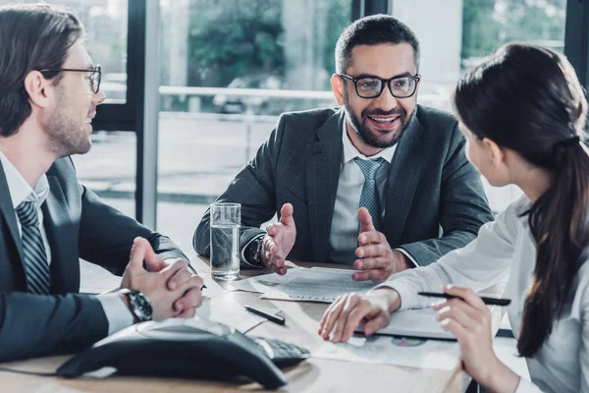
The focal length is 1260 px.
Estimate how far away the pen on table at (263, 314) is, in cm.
191.7
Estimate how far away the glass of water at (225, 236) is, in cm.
217.9
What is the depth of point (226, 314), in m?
1.933
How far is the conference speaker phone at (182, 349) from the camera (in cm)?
164.8
